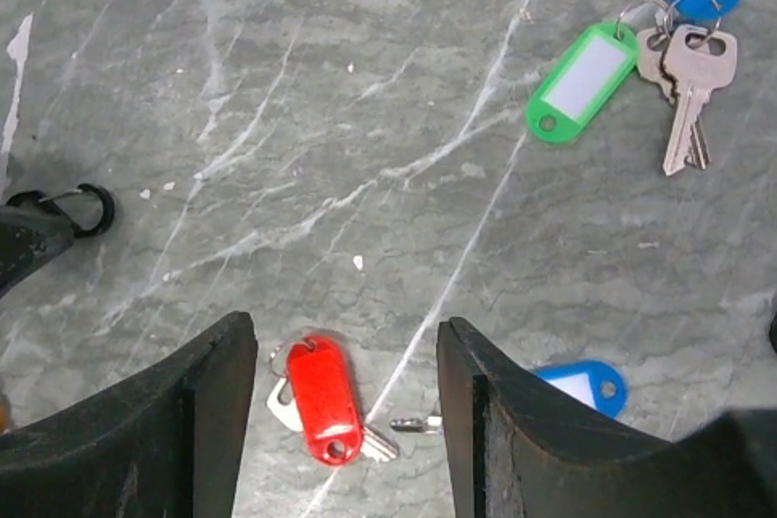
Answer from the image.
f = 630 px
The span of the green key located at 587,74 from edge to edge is 2.2 centimetres.
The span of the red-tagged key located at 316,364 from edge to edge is 2.2 centimetres.
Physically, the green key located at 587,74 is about 4.9 centimetres in length.
